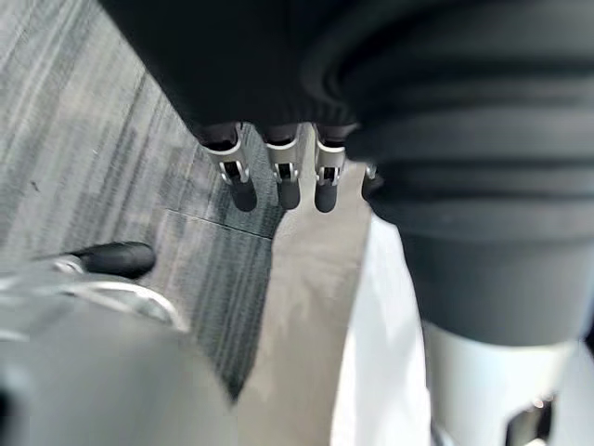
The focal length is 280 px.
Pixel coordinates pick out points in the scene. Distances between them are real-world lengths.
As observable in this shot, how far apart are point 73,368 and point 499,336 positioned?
0.493 feet

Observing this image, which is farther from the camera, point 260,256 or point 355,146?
point 260,256

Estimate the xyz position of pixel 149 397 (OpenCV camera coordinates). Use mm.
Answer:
(-70, 75, 127)

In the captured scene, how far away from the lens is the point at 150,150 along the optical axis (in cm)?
50.7

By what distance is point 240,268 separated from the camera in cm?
54.8

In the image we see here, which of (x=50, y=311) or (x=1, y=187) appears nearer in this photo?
(x=50, y=311)

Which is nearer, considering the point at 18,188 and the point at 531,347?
the point at 531,347

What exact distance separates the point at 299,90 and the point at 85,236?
0.53 metres

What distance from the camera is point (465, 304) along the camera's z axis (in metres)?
0.06

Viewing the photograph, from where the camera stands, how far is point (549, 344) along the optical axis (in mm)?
62

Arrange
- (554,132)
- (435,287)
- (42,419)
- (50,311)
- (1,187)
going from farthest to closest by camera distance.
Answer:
1. (1,187)
2. (50,311)
3. (42,419)
4. (435,287)
5. (554,132)

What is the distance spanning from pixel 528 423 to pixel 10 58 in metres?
0.73

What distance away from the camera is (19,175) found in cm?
43.4

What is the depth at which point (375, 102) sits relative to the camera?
0.06 m

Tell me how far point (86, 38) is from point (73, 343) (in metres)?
0.59

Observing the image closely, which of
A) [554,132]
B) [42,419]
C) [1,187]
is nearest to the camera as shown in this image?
[554,132]

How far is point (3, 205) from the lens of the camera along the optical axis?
423 mm

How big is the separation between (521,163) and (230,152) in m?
0.11

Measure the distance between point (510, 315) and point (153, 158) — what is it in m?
0.57

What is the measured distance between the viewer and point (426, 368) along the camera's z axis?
0.08m

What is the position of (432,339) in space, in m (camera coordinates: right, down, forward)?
(0.034, 0.029, 0.074)

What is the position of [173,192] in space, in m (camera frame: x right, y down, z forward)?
(-0.241, -0.071, 0.515)

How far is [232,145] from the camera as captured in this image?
0.13 meters
